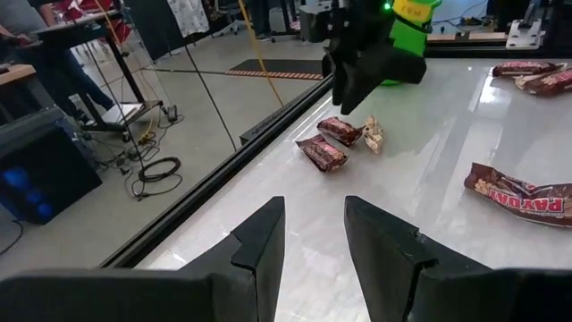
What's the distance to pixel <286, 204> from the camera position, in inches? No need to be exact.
14 in

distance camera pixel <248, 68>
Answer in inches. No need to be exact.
140 in

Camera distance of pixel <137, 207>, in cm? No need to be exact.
176 cm

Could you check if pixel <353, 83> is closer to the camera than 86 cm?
yes

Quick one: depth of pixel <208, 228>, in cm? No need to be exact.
34 cm

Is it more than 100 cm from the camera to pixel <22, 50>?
yes

